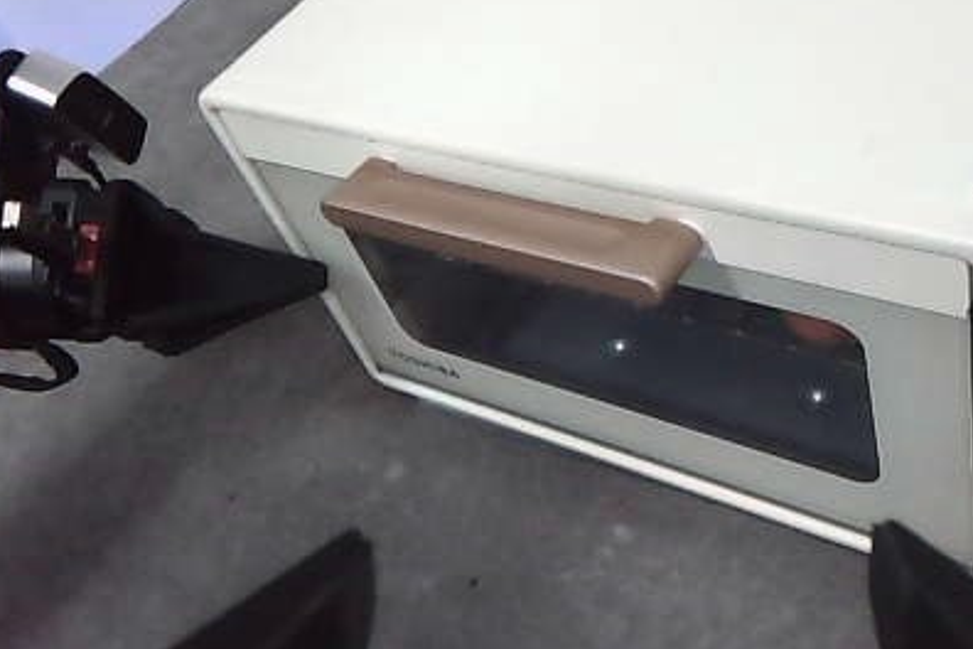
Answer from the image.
The gap between the jaw tips and the oven seen at [797, 6] is about 28.3 cm.
